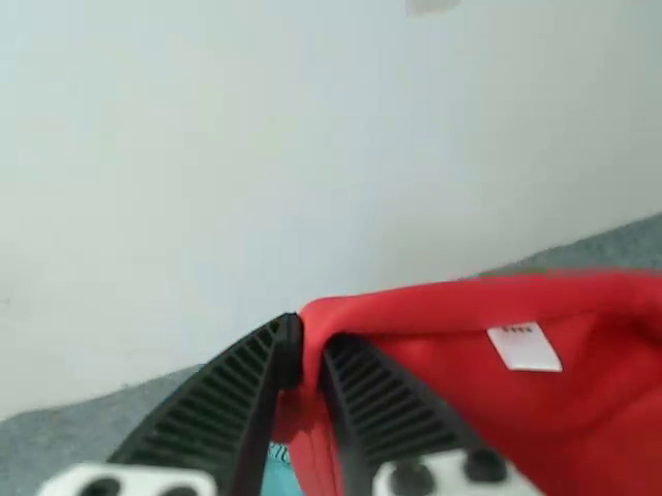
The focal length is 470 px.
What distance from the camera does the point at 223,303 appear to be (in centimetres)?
58.5

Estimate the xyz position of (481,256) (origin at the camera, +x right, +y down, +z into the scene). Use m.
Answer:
(0.202, 0.010, 0.619)

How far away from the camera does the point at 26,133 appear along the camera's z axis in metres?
0.438

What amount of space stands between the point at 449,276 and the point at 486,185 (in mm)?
133

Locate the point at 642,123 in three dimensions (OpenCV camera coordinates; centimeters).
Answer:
(37.3, -15.0, 55.6)

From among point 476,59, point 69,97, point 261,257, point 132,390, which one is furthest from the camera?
point 132,390

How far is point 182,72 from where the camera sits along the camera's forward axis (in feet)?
1.428

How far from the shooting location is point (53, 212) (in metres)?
0.485

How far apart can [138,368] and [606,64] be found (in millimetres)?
667

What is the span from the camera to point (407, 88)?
0.483 metres

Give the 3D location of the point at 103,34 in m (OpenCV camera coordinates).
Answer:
(-0.196, -0.187, 0.407)

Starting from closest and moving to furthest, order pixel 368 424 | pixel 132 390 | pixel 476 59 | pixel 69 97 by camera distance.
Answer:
pixel 368 424
pixel 69 97
pixel 476 59
pixel 132 390

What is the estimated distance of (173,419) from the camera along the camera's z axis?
9.0 centimetres

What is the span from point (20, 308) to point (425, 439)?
0.590 m

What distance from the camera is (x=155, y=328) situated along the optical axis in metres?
0.587

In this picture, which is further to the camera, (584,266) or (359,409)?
(584,266)

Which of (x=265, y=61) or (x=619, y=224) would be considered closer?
(x=265, y=61)

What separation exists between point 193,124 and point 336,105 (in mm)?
144

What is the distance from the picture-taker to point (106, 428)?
23.02 inches

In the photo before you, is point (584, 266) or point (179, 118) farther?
point (584, 266)

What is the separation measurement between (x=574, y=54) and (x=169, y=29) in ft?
1.343

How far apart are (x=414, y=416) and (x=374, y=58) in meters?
0.432

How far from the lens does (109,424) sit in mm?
590
